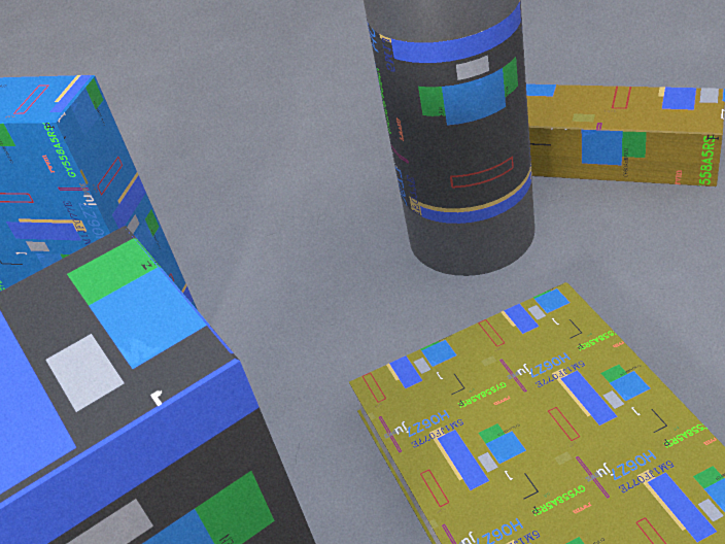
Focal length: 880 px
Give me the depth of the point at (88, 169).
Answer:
0.392 metres
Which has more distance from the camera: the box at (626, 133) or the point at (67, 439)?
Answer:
the box at (626, 133)
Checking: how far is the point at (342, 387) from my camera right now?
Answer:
0.462 metres
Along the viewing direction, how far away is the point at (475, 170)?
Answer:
0.455 metres
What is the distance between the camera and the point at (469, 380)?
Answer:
0.419 metres
